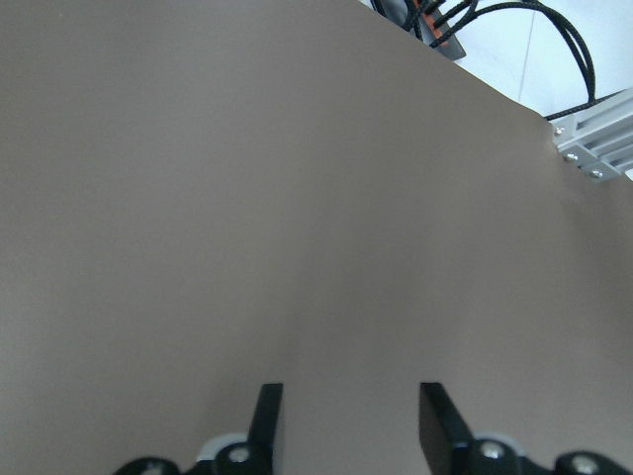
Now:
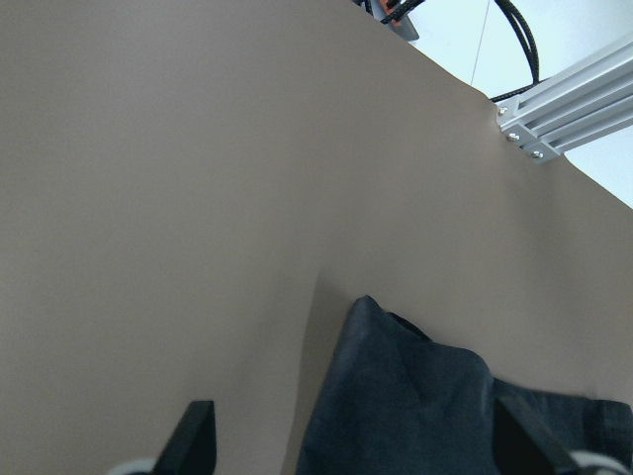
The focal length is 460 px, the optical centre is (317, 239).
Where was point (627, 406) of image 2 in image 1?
out of view
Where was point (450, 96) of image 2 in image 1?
[505, 119]
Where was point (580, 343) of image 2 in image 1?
out of view
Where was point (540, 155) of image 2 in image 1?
[600, 175]
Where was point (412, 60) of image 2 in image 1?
[464, 85]
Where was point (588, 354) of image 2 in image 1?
out of view
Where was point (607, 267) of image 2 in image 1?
out of view
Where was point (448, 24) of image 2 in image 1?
[493, 37]
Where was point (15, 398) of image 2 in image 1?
out of view
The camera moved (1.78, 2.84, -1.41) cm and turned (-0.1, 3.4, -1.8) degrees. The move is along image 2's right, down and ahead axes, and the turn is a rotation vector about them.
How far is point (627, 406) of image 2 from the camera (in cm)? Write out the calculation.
Match in image 1: out of view, so can't triangulate
Depth by eye: about 38.7 cm
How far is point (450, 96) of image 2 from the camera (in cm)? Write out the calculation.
Match in image 1: (505, 119)
Lens distortion: small
With the camera's turn undone = (505, 119) rotated by (0.1, -3.4, 1.8) degrees = (478, 126)
Disparity in y = 126 - 96 = 30 px
Pixels from centre = 126 - 239 = -113 px
Depth = (focal length * move down - pixels from centre * move ahead) / disparity = (460 * 2.84 - (-113) * (-1.41)) / 30 = (1306.4 - 159.33) / 30 = 1147.07 / 30 = 38.2 cm
